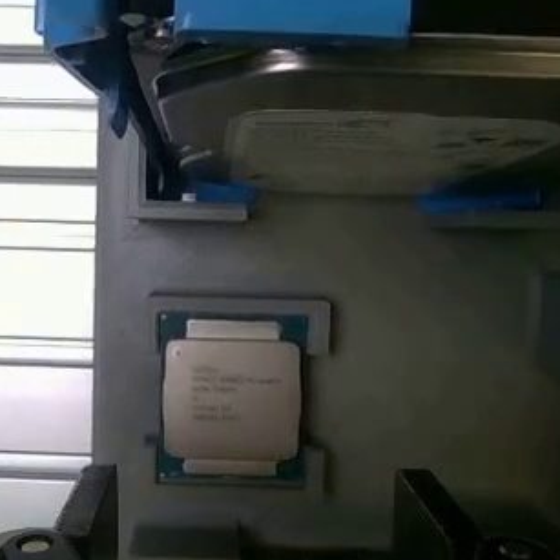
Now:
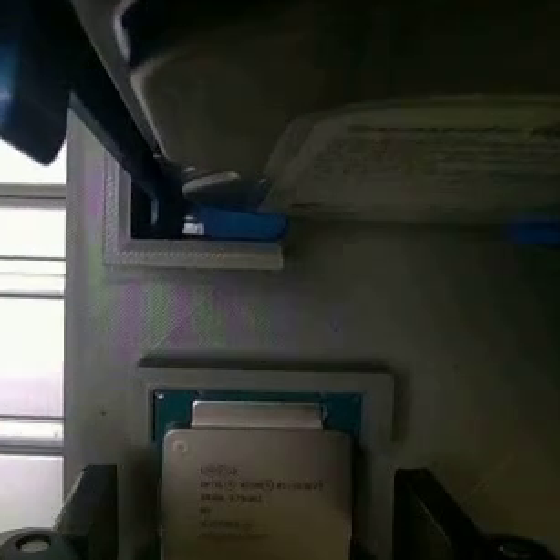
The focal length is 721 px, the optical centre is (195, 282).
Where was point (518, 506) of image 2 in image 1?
[425, 401]
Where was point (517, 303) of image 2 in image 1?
[422, 252]
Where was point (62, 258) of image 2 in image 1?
[92, 220]
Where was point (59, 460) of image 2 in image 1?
[89, 372]
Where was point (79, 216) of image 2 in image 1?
[107, 187]
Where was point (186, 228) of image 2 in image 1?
[184, 197]
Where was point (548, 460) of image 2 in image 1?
[446, 368]
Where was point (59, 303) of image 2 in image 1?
[90, 254]
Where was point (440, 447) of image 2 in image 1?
[367, 358]
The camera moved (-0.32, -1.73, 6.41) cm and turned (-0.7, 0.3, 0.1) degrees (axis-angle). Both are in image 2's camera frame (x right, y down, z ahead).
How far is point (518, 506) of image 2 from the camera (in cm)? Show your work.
Same point in image 1: (425, 401)
Lens distortion: small
With the camera's turn undone = (425, 401) rotated by (0.7, -0.3, -0.1) degrees = (421, 391)
Disparity in y = 391 − 506 = -115 px
Pixels from centre = 391 − 282 = 109 px
Depth = (focal length × move down − pixels from centre × move ahead) ÷ disparity = (721 × (-1.73) − 109 × 6.41) ÷ (-115) = (-1247.33 − 698.69) ÷ (-115) = -1946.02 ÷ (-115) = 16.9 cm
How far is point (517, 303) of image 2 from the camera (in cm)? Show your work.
Same point in image 1: (422, 252)
Lens distortion: small
With the camera's turn undone = (422, 252) rotated by (0.7, -0.3, -0.1) degrees = (418, 243)
Disparity in x = 418 − 517 = -99 px
Pixels from centre = 418 − 195 = 223 px
Depth = (focal length × move right − pixels from centre × move ahead) ÷ disparity = (721 × (-0.32) − 223 × 6.41) ÷ (-99) = (-230.72 − 1429.43) ÷ (-99) = -1660.15 ÷ (-99) = 16.8 cm
